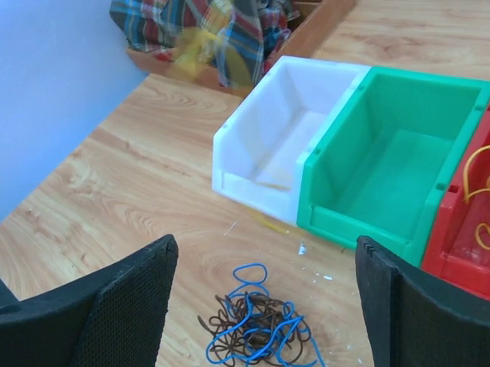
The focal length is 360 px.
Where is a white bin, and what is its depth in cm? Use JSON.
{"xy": [265, 140], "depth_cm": 45.1}
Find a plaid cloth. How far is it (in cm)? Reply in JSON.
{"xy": [152, 21], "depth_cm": 52.8}
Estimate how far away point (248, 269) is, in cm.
38.0
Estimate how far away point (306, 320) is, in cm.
33.0
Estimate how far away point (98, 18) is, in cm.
63.0
